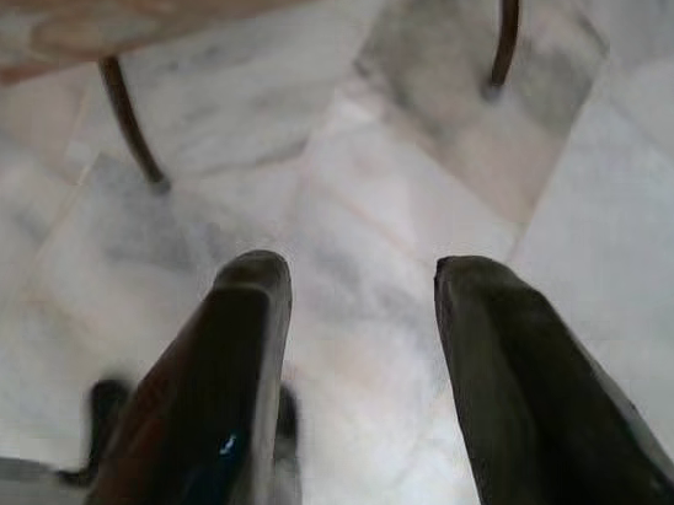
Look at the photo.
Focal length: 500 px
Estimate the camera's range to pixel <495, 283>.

That's 81 millimeters.

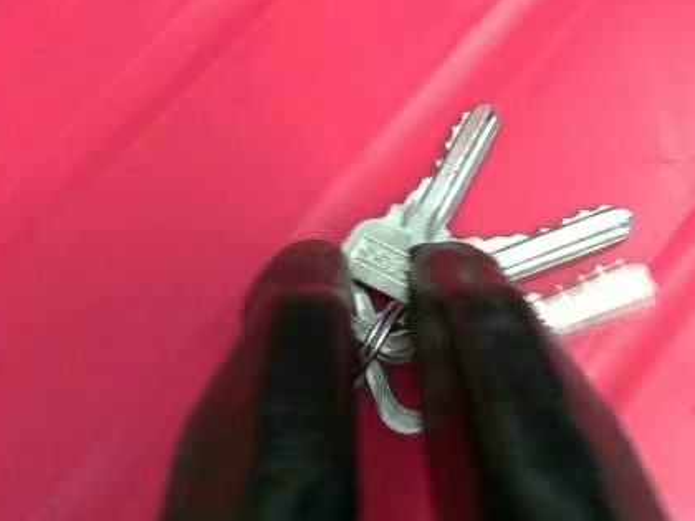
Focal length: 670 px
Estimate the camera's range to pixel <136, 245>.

That's 114 millimeters.

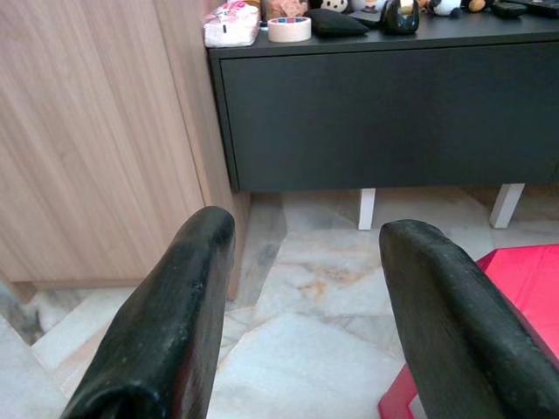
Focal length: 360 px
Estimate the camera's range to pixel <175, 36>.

That's 556 millimeters.

